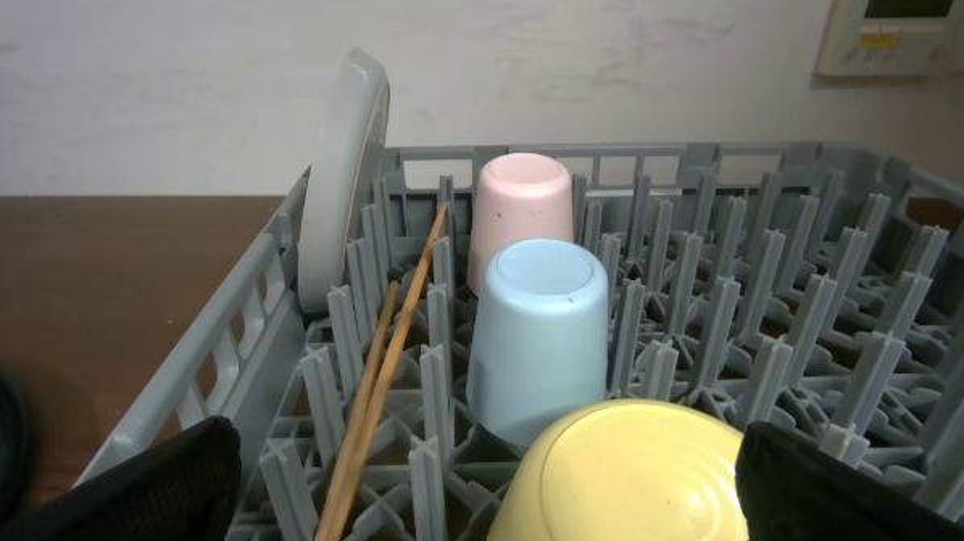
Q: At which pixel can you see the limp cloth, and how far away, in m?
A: I can't find the limp cloth in this picture.
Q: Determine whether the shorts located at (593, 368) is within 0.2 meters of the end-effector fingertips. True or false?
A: This photo doesn't show any shorts.
